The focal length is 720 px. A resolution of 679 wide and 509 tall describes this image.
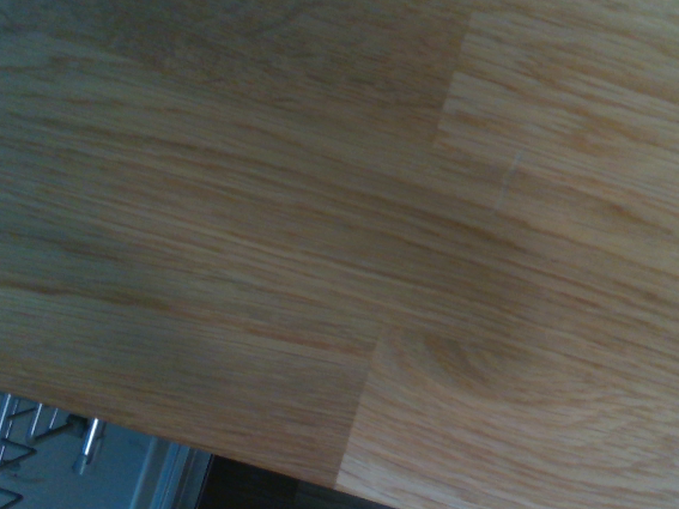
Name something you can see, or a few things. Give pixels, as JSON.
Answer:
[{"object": "rack", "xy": [8, 456]}]

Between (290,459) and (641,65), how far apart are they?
0.511 ft

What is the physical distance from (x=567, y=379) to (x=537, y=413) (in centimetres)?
1.4

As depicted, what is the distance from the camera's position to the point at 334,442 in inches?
8.54

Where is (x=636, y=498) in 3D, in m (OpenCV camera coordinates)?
(0.088, 0.073, 0.217)

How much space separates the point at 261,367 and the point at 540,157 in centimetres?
10.3

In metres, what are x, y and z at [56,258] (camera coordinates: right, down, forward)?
(-0.083, 0.001, 0.217)

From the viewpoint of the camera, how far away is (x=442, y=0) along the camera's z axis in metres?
0.214

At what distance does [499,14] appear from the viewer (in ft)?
0.703

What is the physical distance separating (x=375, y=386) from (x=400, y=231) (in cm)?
4.7

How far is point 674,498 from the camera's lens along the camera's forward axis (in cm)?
21.7

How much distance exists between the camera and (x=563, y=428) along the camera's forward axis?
216mm

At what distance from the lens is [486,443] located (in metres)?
0.216

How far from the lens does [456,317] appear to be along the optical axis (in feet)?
0.708

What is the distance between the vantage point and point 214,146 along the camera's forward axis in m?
0.215
